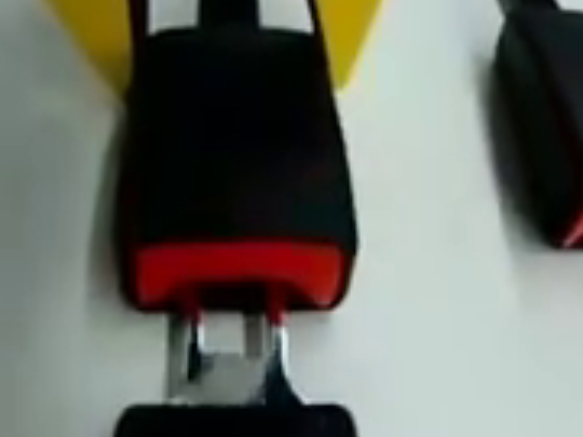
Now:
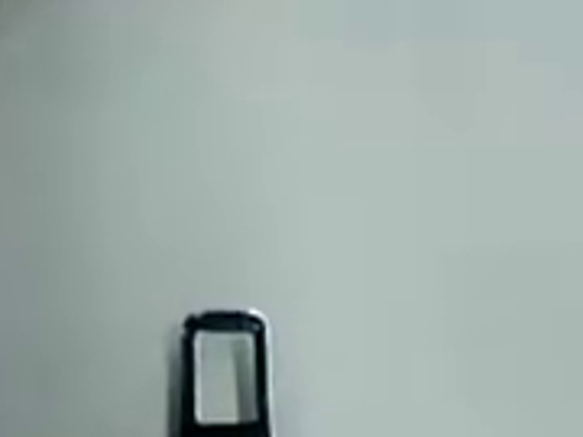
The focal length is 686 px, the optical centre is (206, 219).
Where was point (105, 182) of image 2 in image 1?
out of view
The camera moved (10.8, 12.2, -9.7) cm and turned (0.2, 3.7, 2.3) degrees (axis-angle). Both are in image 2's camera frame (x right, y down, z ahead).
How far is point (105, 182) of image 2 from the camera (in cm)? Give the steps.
In image 1: out of view, so can't triangulate
Depth: about 20.5 cm
